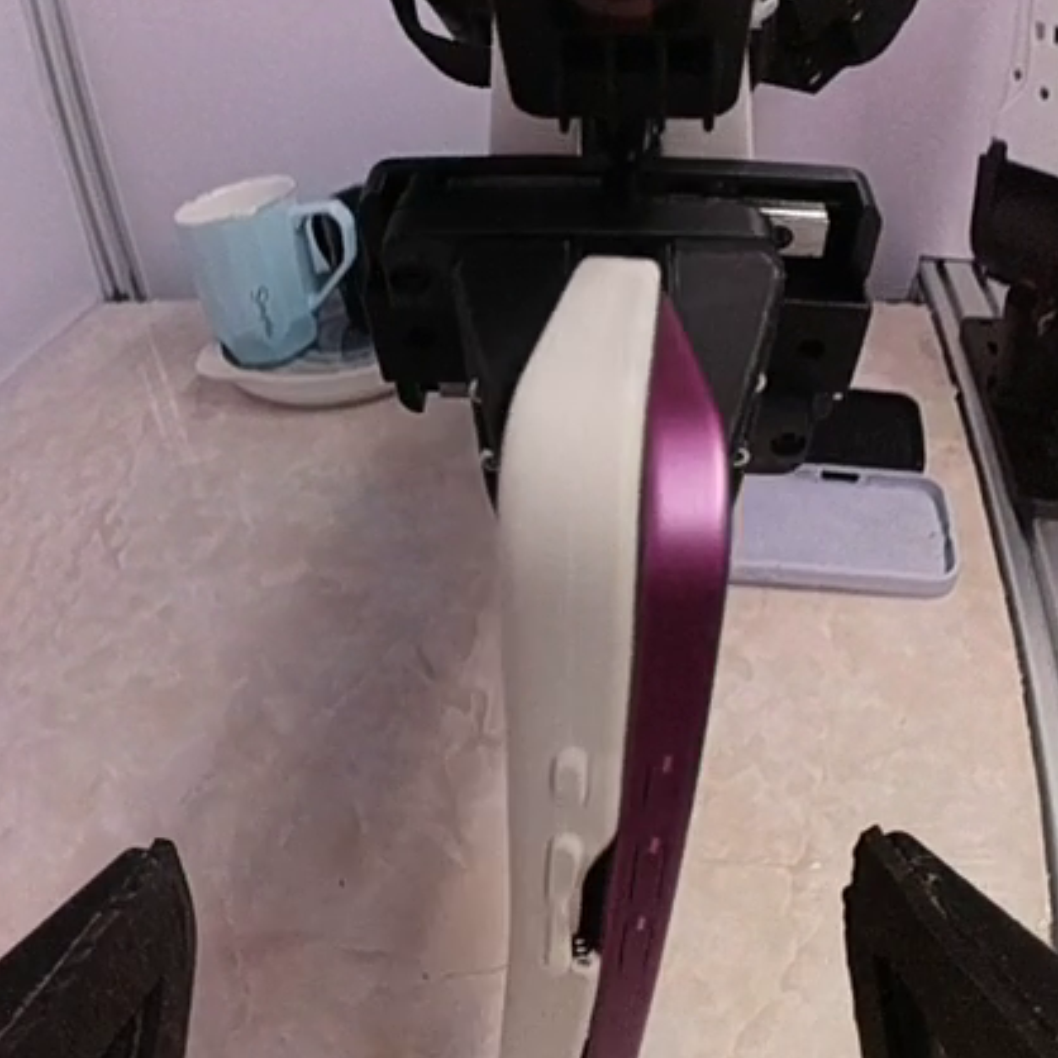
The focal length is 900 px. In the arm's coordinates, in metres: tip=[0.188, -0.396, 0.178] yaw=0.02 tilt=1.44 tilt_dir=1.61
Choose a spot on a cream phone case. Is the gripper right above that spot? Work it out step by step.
Cream phone case: at (565, 606)
Where the gripper would land: (514, 896)
Gap right in the picture ≈ 0.009 m
Gap up in the picture ≈ 0.006 m
Picture right, in the arm's axes = (cos(yaw), sin(yaw)) = (cos(0.02), sin(0.02)) = (1.000, 0.020)
Picture up, in the arm's axes = (-sin(yaw), cos(yaw)) = (-0.020, 1.000)
Move = gap right × picture right + gap up × picture up = 0.009 × (1.000, 0.020) + 0.006 × (-0.020, 1.000) = (0.009, 0.006) m
Target = tip + move = (0.188, -0.396) + (0.009, 0.006) = (0.197, -0.390) m
Distance to move = √(0.009² + 0.006²) = 0.011 m
Lined up (within 0.02 m)? 0.011 < 0.02, so yes
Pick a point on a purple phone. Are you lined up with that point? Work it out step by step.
Purple phone: at (684, 682)
Where the gripper would land: (514, 896)
Gap right in the picture ≈ 0.019 m
Gap up in the picture ≈ 0.004 m
Picture right, in the arm's axes = (cos(yaw), sin(yaw)) = (cos(0.02), sin(0.02)) = (1.000, 0.020)
Picture up, in the arm's axes = (-sin(yaw), cos(yaw)) = (-0.020, 1.000)
Move = gap right × picture right + gap up × picture up = 0.019 × (1.000, 0.020) + 0.004 × (-0.020, 1.000) = (0.019, 0.004) m
Target = tip + move = (0.188, -0.396) + (0.019, 0.004) = (0.207, -0.392) m
Distance to move = √(0.019² + 0.004²) = 0.019 m
Lined up (within 0.02 m)? 0.019 < 0.02, so yes
